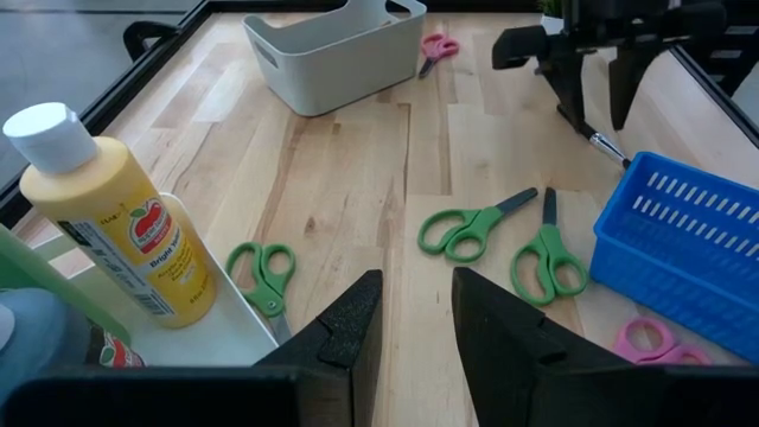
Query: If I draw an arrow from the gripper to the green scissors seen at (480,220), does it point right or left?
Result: right
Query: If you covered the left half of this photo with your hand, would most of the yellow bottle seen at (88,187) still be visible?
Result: no
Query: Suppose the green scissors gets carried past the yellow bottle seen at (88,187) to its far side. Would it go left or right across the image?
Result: left
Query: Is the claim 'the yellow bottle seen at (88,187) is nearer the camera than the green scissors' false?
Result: no
